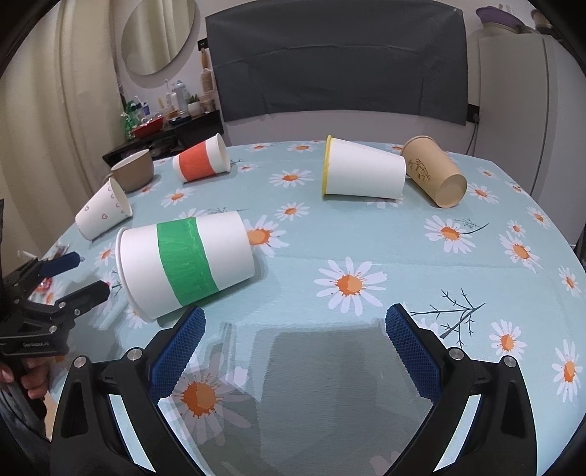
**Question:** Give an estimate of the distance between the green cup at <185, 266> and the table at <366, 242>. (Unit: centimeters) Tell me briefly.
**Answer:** Roughly 15.3 centimeters in a straight line.

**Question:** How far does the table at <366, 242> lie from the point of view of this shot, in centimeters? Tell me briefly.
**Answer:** 19.9 centimeters, roughly.

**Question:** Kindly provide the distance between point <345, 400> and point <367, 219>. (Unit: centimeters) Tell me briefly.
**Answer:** roughly 17.4 centimeters

